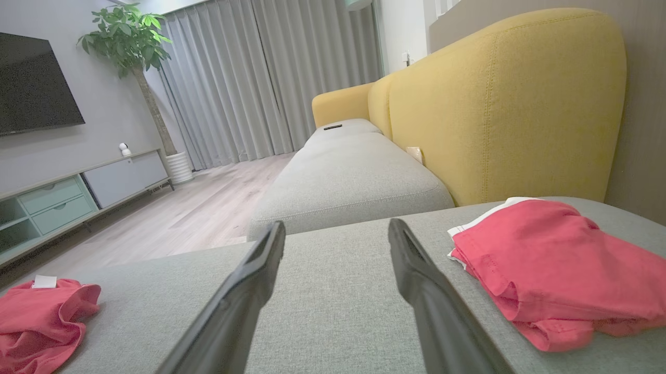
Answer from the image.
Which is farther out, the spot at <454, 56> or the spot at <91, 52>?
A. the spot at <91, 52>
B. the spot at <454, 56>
A.

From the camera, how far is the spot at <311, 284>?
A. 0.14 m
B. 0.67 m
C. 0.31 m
C.

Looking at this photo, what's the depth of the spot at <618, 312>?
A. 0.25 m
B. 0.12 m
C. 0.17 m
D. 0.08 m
C.

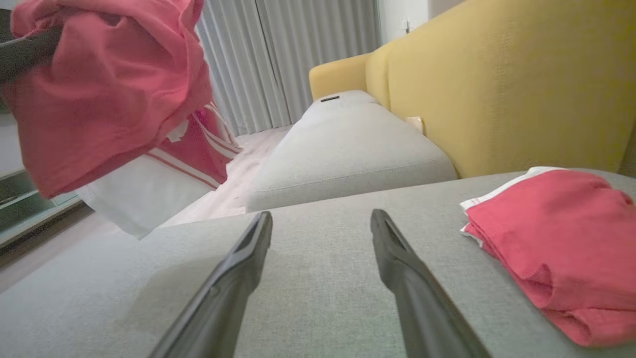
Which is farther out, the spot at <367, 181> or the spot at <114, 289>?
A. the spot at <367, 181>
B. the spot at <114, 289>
A.

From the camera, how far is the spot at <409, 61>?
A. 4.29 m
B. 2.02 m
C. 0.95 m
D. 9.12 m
C.

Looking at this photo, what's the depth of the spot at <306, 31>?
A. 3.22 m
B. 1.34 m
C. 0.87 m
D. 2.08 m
A.

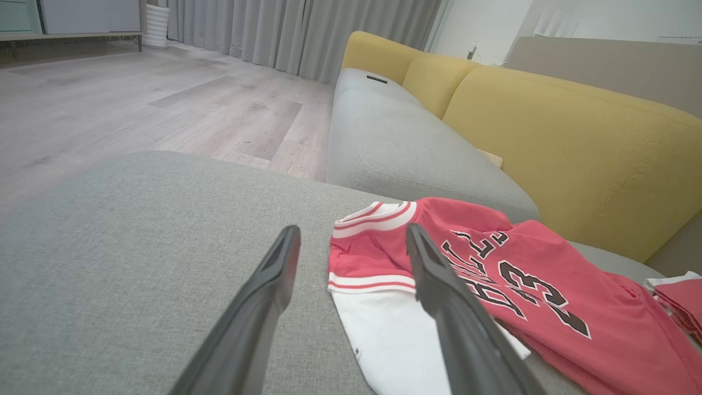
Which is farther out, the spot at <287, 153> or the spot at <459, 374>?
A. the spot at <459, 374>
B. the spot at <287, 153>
B.

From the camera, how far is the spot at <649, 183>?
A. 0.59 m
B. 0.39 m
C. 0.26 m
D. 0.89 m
A.

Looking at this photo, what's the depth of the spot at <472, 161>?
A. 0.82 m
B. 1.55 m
A.

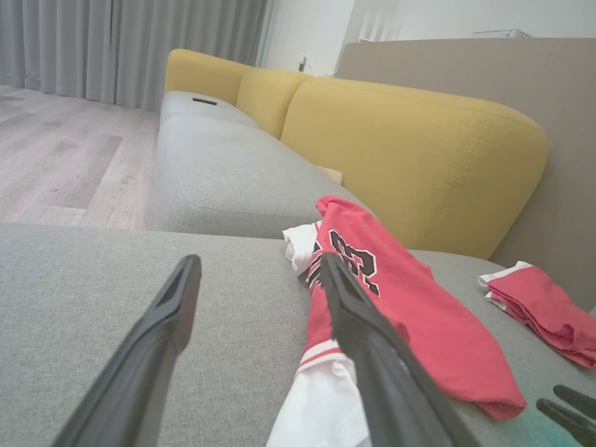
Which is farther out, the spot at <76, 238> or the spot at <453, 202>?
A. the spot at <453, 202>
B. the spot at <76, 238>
A.

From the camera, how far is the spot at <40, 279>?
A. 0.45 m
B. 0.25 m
B.

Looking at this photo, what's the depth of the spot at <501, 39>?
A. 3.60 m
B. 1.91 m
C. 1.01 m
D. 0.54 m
C.

